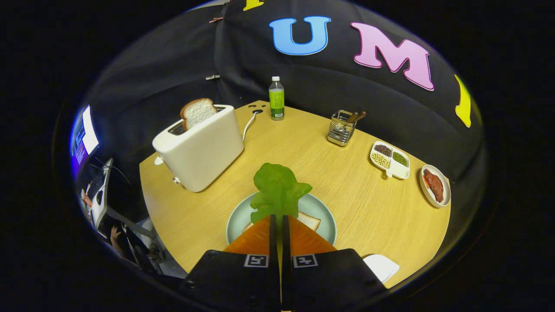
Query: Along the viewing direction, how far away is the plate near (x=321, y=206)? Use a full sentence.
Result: The z-distance from the camera to the plate near (x=321, y=206) is 26.1 cm.
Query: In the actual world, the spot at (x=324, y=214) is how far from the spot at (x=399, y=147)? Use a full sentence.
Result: The distance from the spot at (x=324, y=214) to the spot at (x=399, y=147) is 53.5 cm.
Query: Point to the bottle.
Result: (x=276, y=99)
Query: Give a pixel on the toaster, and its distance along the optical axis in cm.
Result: (x=199, y=149), 26.6 cm
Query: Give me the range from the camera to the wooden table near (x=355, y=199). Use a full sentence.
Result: The camera sees the wooden table near (x=355, y=199) at a depth of 29.9 cm.
